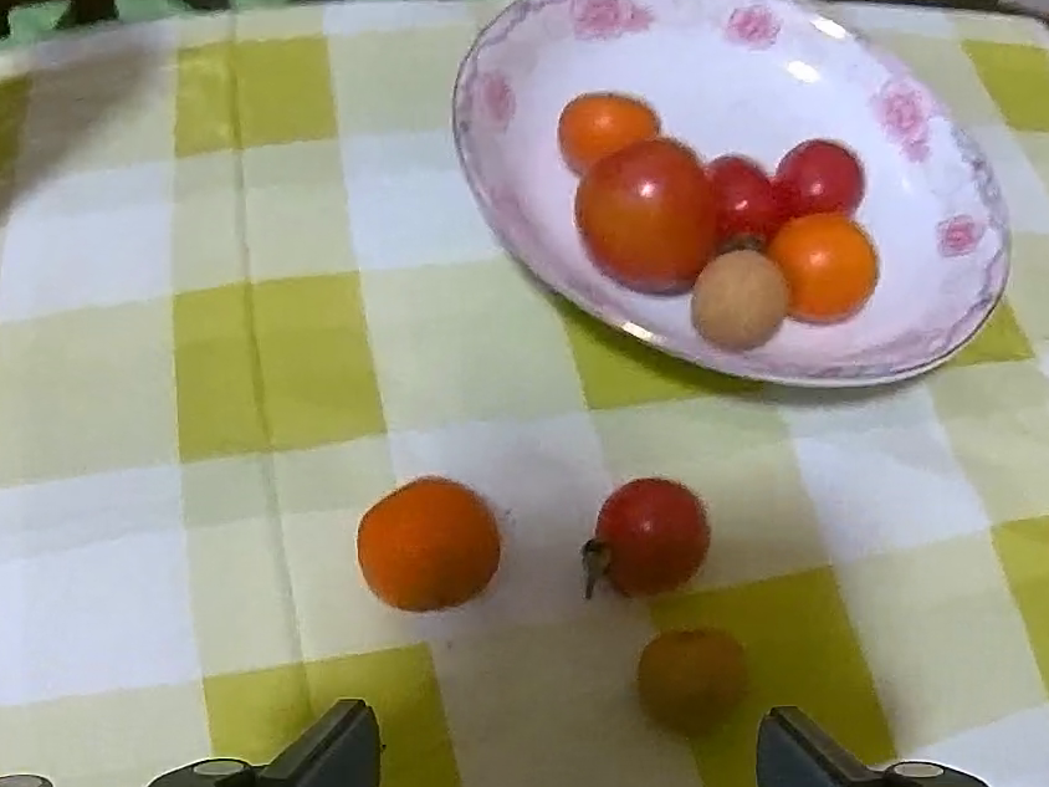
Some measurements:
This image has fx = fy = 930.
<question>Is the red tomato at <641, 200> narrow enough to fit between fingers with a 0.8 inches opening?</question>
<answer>No.</answer>
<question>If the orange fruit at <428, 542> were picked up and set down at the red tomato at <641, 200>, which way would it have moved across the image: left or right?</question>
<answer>Right.</answer>
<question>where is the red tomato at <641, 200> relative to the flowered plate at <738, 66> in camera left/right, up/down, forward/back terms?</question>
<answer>Left 1.7 inches, down 3.3 inches and back 3.0 inches.</answer>
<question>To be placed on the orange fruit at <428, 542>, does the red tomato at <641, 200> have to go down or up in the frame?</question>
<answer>Down.</answer>
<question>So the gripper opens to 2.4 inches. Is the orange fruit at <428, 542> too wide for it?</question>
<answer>No.</answer>
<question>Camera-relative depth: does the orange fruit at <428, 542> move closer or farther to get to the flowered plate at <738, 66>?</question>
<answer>Farther.</answer>
